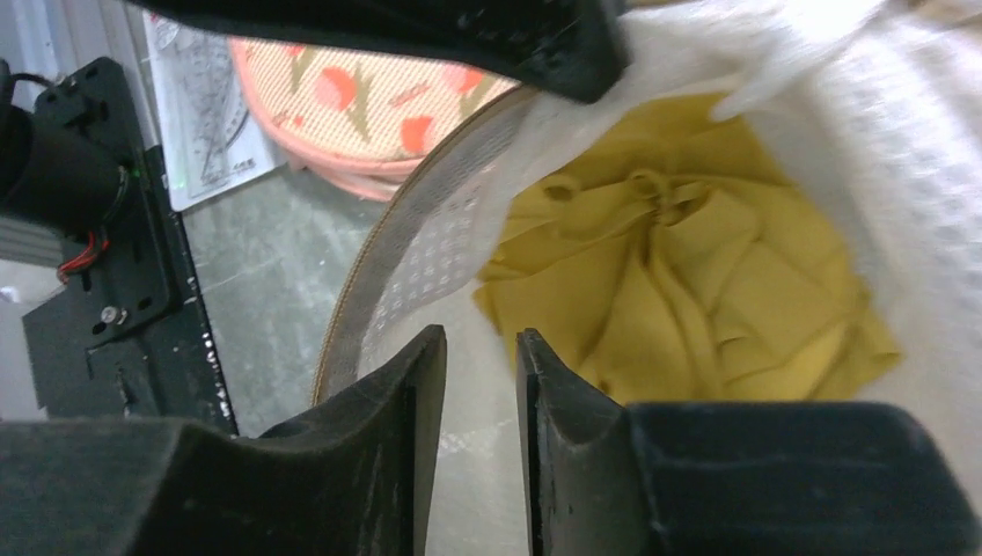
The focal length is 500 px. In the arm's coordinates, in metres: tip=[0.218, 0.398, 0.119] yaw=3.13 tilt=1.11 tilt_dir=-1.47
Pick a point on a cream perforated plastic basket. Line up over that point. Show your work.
Cream perforated plastic basket: pixel (850, 80)
Going straight down, the gripper lands at: (539, 361)
Offset right in the picture ≈ 0.080 m
Offset up in the picture ≈ 0.034 m
Picture right, in the arm's axes = (cos(yaw), sin(yaw)) = (cos(3.13), sin(3.13)) = (-1.000, 0.012)
Picture up, in the arm's axes = (-sin(yaw), cos(yaw)) = (-0.012, -1.000)
Move = offset right × picture right + offset up × picture up = 0.080 × (-1.000, 0.012) + 0.034 × (-0.012, -1.000) = (-0.080, -0.033) m
Goal = tip + move = (0.218, 0.398) + (-0.080, -0.033) = (0.138, 0.365) m
Distance to move = √((-0.080)² + (-0.033)²) = 0.087 m
Lined up to begin with (within 0.02 m)? 0.087 ≥ 0.02, so no
